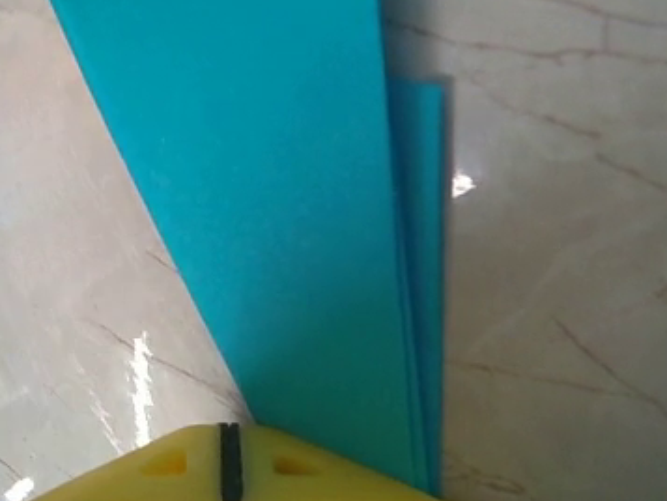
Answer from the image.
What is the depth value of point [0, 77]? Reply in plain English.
Approximately 3.8 inches.
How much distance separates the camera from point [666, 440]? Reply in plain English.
Estimated at 2.4 inches.
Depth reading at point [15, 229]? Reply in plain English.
I'd estimate 4.4 inches.
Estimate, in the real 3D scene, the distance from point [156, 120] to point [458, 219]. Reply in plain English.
About 1.4 inches.
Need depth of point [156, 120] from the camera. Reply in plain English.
The camera is 3.1 inches from point [156, 120].
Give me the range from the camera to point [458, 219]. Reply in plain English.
2.5 inches, roughly.
